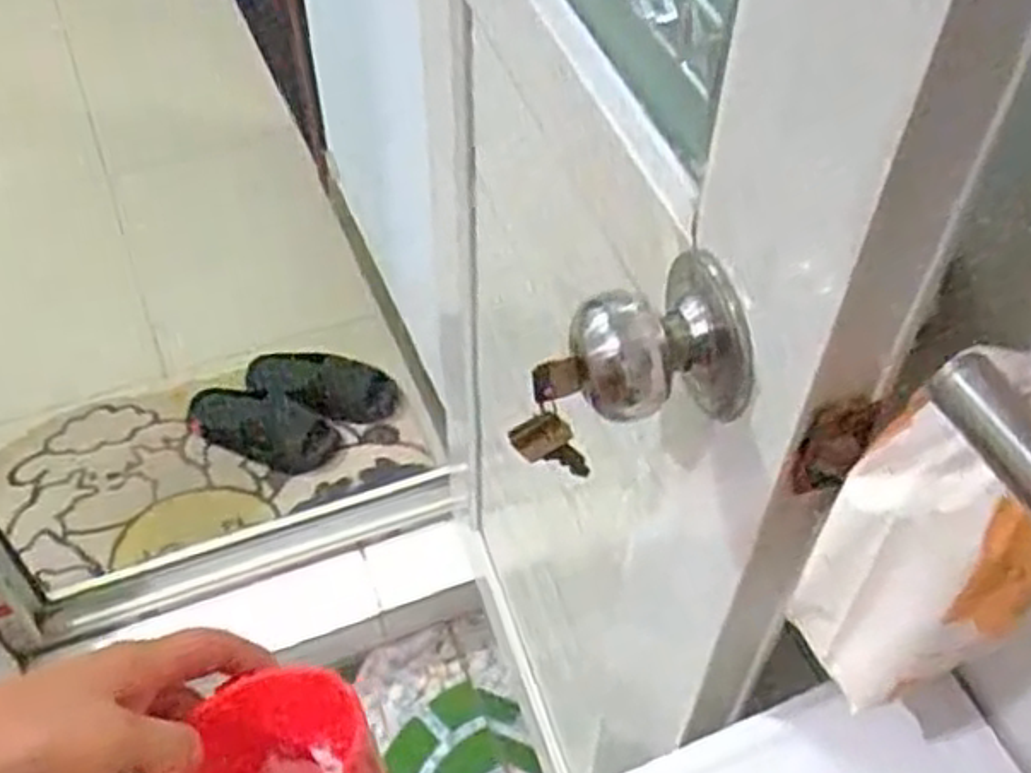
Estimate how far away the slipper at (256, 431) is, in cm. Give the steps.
Edge pixels: (193, 398), (334, 458)
Real span across the line of sight ≈ 24.5 cm
Span in the image = √((334 − 193)² + (458 − 398)²) = 153 px
Focal length ≈ 1050 px
Depth = focal length × real span / span in the image = 1050 × 24.5 / 153 = 168.1 cm
